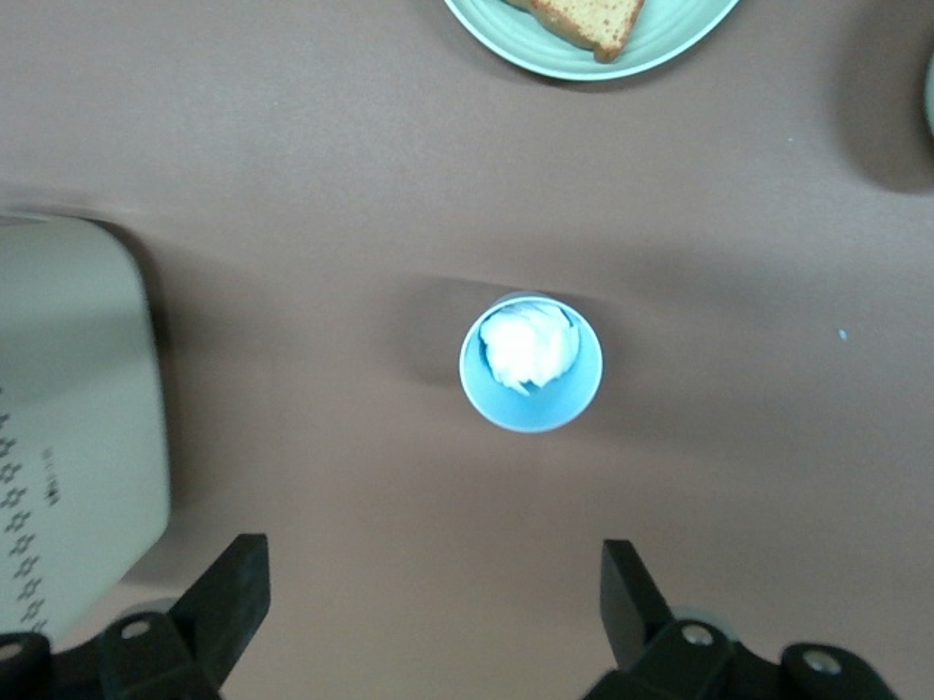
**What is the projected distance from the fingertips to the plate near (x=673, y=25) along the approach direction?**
Around 177 millimeters forward.

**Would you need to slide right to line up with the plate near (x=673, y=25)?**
yes

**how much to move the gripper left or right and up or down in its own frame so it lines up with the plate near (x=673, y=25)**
Move the gripper 125 millimeters right and 236 millimeters up.

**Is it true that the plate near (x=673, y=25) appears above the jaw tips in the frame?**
Yes.

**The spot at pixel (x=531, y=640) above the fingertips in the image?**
No.

